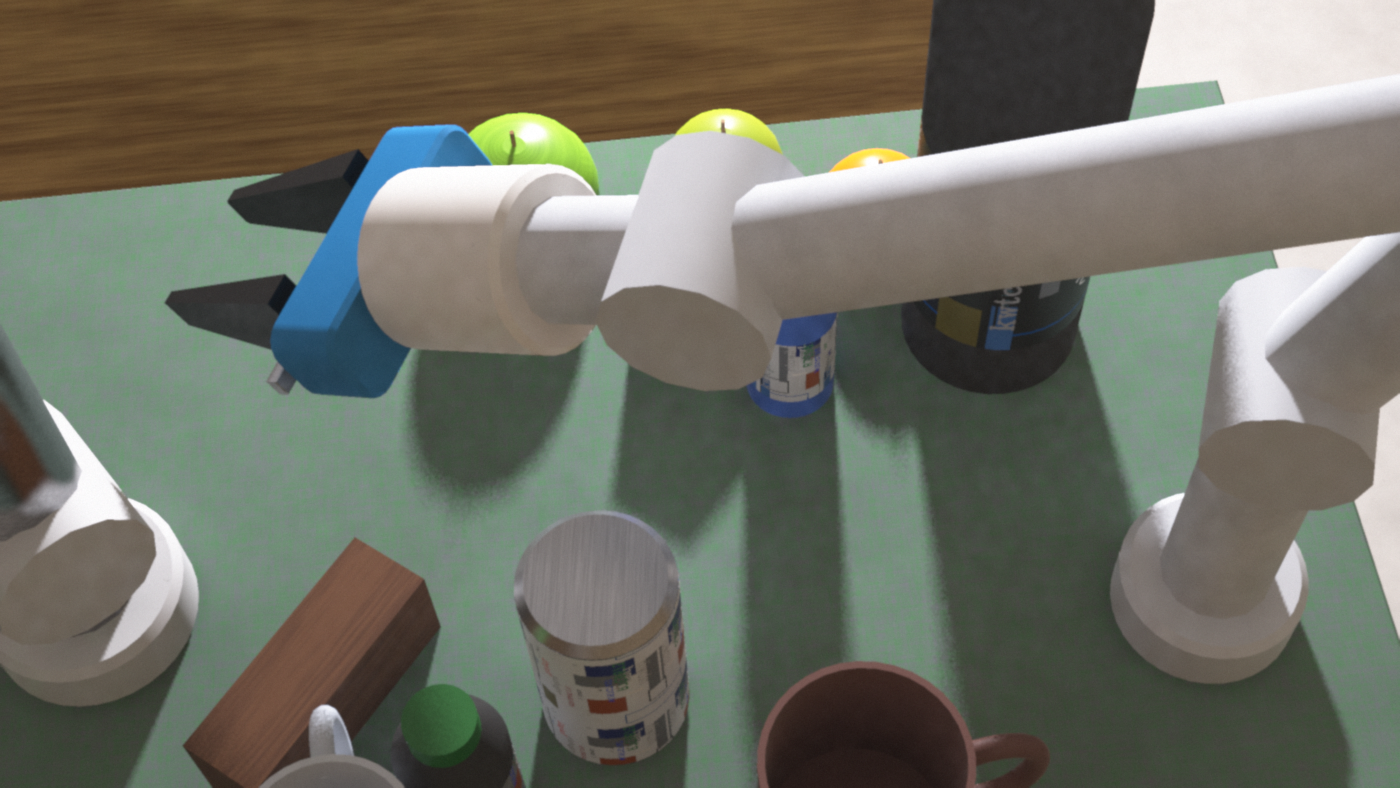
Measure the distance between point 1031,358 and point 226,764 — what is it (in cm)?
41.4

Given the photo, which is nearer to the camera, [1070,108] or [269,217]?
[1070,108]

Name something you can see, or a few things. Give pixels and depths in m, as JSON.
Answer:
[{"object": "block", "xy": [318, 668], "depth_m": 0.814}]

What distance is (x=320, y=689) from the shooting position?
0.809 metres

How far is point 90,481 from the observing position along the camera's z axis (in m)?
0.790

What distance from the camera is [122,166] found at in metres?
1.421

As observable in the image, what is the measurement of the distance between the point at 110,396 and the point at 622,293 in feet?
1.339

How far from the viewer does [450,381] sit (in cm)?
94.9

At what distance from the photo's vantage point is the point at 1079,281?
87.7 centimetres

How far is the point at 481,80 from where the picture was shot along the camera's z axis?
1.381m

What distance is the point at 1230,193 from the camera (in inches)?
22.93

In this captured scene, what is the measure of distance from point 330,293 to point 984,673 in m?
0.339

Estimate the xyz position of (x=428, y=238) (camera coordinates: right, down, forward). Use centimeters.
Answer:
(-10.2, -5.8, 71.0)

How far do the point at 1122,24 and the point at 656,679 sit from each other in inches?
12.60

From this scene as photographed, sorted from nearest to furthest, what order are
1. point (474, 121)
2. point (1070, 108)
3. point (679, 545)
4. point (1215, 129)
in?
point (1215, 129) → point (1070, 108) → point (679, 545) → point (474, 121)

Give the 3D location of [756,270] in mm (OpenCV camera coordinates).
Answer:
(19, -42, 646)

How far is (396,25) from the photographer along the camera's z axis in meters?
1.325

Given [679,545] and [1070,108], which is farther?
[679,545]
